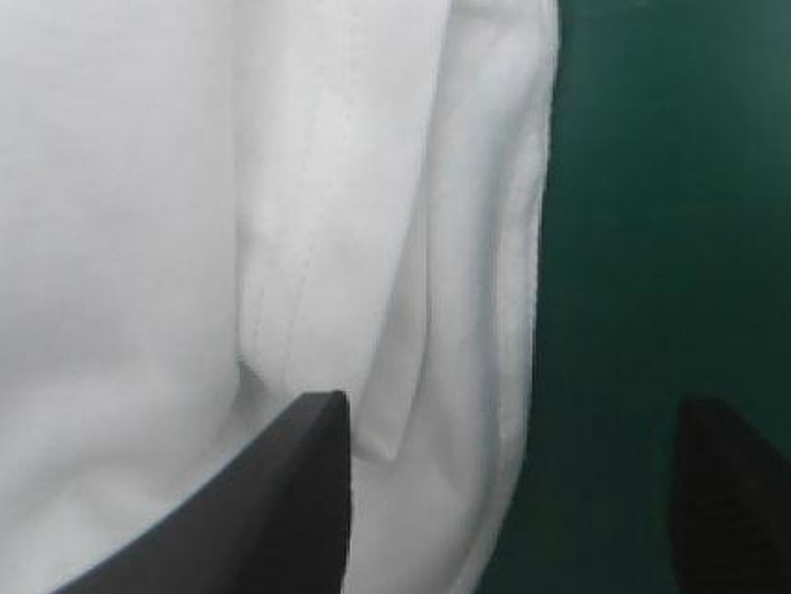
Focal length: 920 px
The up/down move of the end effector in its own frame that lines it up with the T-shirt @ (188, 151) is 3.6 cm up.
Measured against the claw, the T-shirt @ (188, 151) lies left.
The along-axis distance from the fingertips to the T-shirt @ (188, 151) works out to 2.1 cm.
